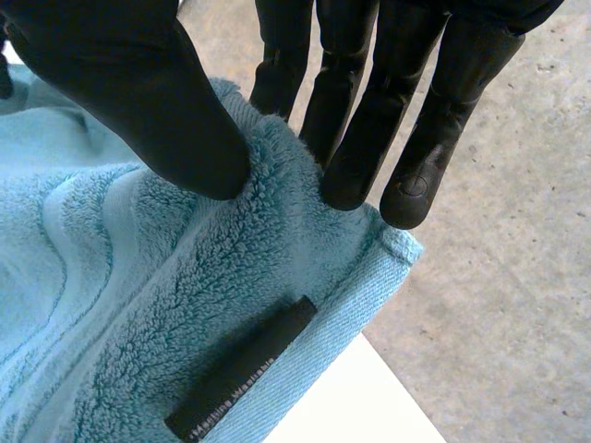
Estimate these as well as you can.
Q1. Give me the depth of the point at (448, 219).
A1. Looks like 68.5 cm.

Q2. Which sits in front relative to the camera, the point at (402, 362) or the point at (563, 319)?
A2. The point at (563, 319) is nearer.

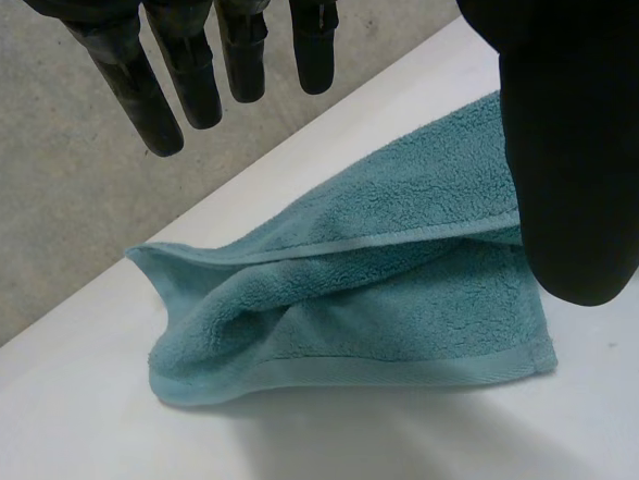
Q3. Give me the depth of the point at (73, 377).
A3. Looks like 38.2 cm.

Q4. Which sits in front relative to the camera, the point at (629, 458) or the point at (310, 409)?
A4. The point at (629, 458) is nearer.

